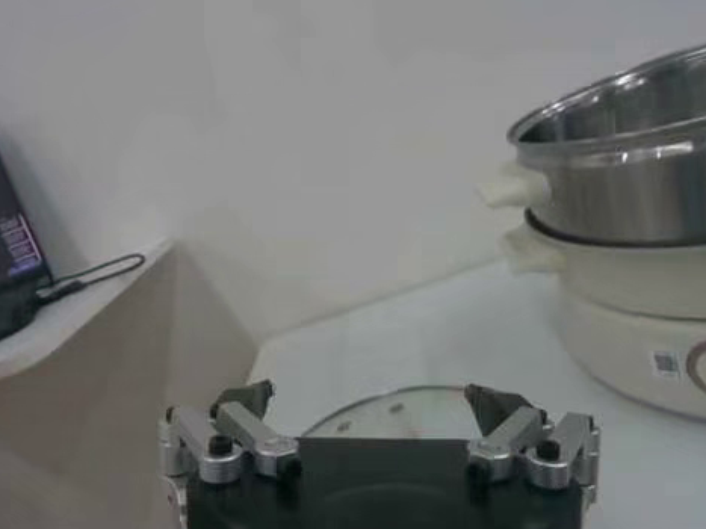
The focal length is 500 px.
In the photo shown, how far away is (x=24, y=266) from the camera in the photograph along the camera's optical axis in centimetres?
72.5

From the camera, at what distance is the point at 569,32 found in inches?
25.16

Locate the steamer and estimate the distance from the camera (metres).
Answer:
(690, 216), 0.293 metres

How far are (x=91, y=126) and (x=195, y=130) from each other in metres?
0.15

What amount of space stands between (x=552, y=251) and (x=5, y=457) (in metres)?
1.01

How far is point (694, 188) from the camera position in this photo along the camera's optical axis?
0.28m

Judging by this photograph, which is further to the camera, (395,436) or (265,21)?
(265,21)

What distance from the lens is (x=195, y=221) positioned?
0.75 meters

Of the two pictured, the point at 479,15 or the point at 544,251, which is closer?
the point at 544,251

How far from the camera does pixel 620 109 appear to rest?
0.48 meters

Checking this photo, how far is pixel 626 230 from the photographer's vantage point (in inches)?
12.83

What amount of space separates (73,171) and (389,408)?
0.58 m

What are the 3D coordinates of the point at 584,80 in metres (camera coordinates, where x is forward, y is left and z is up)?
(0.658, -0.306, 0.243)

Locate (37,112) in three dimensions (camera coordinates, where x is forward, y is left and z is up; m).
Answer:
(0.711, 0.456, 0.219)

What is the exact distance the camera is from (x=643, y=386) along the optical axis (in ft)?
1.24

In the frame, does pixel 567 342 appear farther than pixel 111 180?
No

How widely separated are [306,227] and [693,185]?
0.53 m

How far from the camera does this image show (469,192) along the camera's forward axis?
71.1cm
